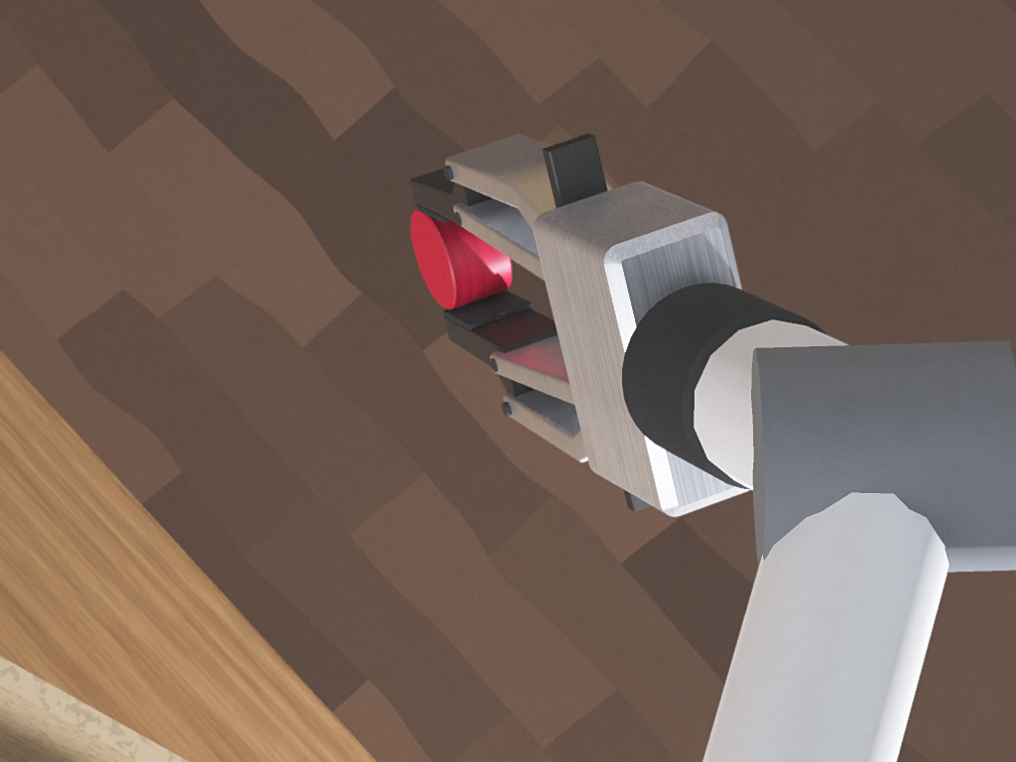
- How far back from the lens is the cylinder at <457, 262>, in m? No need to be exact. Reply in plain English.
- From the lens, the cylinder at <457, 262> is about 1.4 metres away.
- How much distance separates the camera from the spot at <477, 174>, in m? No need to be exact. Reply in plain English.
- Relative to the camera, the spot at <477, 174> sits at a depth of 1.3 metres.
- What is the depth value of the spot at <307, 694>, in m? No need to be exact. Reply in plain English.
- From the viewpoint of this photo, the spot at <307, 694> is 1.7 metres away.
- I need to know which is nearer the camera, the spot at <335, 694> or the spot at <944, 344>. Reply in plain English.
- The nearer to the camera, of the spot at <335, 694> and the spot at <944, 344>, is the spot at <944, 344>.
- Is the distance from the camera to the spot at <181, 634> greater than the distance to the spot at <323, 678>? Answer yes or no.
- No.
